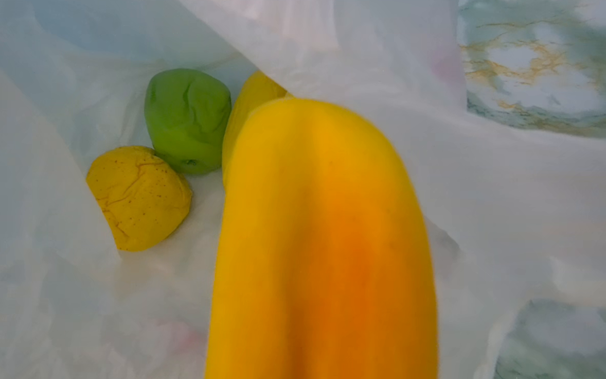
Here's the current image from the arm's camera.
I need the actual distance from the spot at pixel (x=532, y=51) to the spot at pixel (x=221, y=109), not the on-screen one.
0.241 m
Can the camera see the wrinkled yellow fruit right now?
yep
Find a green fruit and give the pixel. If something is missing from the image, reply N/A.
(x=189, y=118)
